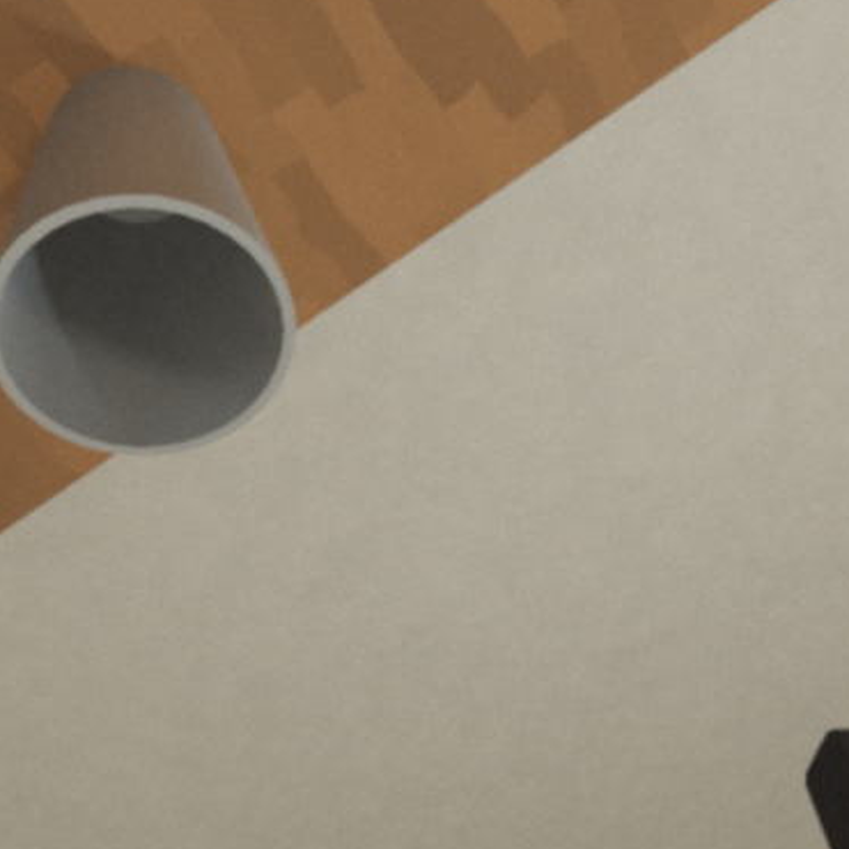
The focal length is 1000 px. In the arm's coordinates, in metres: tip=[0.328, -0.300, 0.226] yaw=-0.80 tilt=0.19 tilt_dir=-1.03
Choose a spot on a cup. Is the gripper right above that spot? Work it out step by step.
Cup: pixel (136, 283)
Where the gripper would land: (207, 26)
Offset right in the picture ~ -0.032 m
Offset up in the picture ~ -0.060 m
Picture right, in the arm's axes = (cos(yaw), sin(yaw)) = (cos(-0.80), sin(-0.80)) = (0.697, -0.717)
Picture up, in the arm's axes = (-sin(yaw), cos(yaw)) = (0.717, 0.697)
Move = offset right * picture right + offset up * picture up = -0.032 * (0.697, -0.717) + (-0.060) * (0.717, 0.697) = (-0.065, -0.019) m
Goal = tip + move = (0.328, -0.300) + (-0.065, -0.019) = (0.263, -0.319) m
Length of the move = sqrt((-0.065)**2 + (-0.019)**2) = 0.068 m
Lined up (within 0.02 m)? 0.068 >= 0.02, so no
